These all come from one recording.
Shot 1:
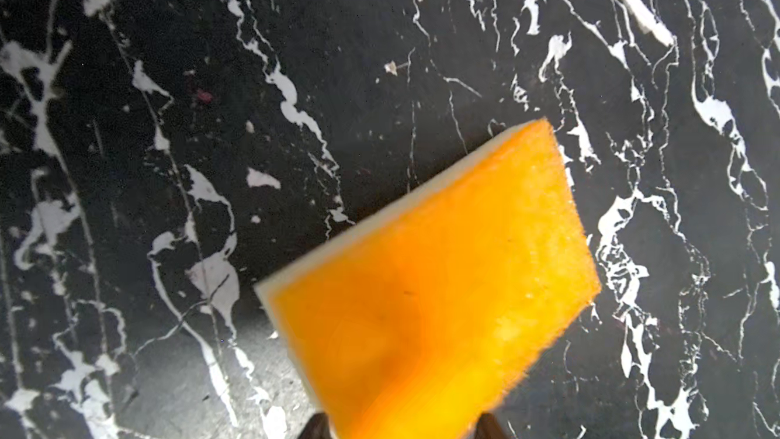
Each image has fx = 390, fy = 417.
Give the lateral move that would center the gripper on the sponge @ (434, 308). 9 millimetres to the right.
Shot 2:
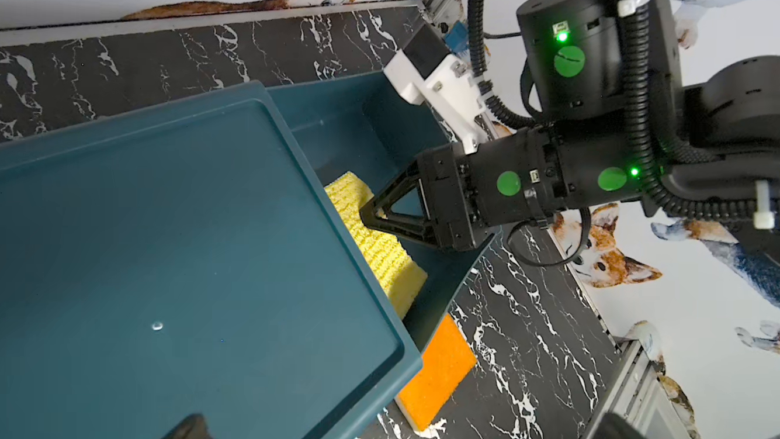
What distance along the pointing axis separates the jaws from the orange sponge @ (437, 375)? Around 267 millimetres.
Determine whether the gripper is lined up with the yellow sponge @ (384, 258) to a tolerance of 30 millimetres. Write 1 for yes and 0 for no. 0
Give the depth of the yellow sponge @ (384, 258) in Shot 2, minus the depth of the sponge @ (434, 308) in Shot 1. 174 millimetres.
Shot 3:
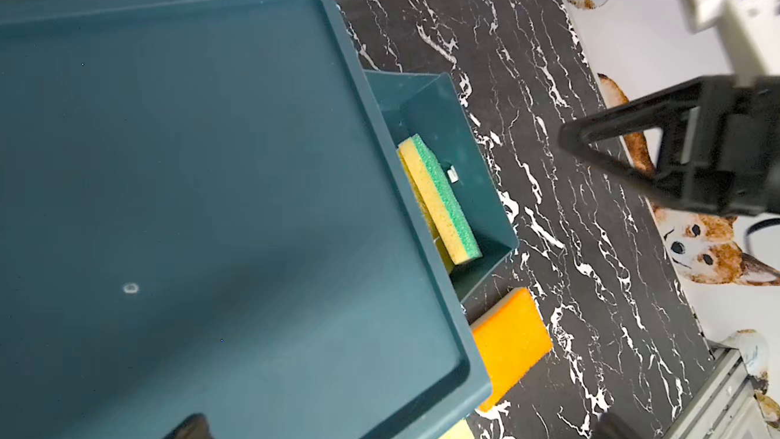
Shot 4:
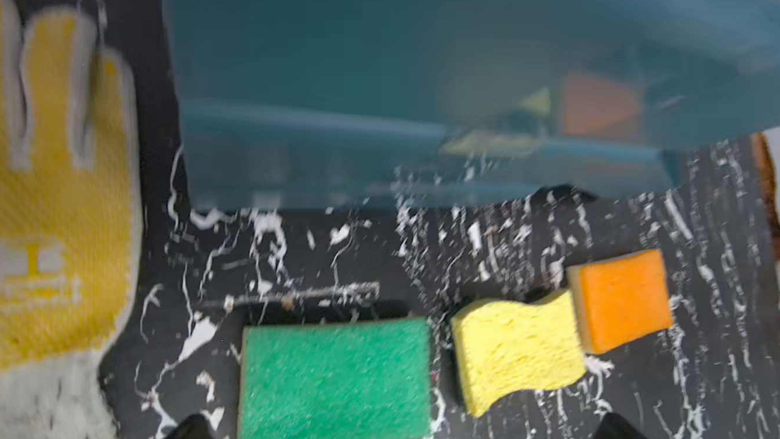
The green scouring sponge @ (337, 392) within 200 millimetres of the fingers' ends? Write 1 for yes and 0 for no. 1
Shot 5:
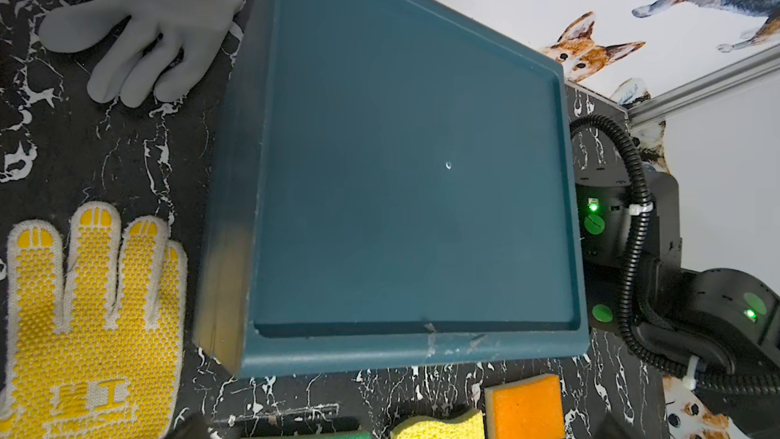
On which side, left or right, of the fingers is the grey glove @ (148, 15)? Left.
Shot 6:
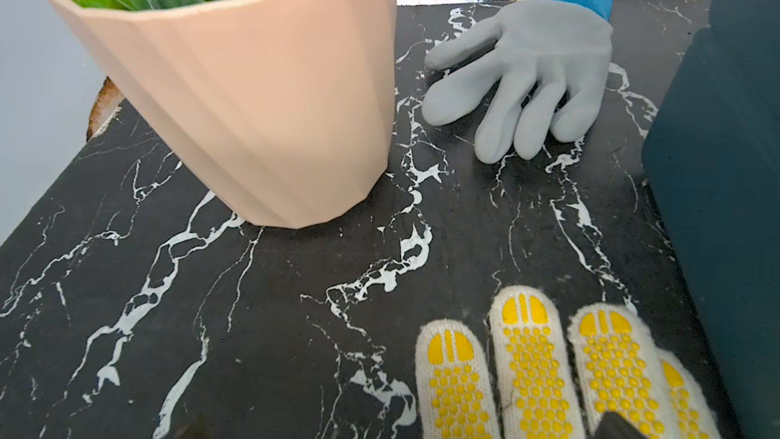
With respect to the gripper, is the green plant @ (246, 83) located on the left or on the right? Left.
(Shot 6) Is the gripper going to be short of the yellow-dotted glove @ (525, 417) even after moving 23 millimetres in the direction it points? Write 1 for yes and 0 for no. 1
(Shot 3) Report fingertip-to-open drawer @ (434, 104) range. Around 346 millimetres.
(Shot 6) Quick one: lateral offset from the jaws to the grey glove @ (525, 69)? 78 millimetres to the right.
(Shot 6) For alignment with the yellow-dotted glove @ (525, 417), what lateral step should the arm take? 45 millimetres to the right.
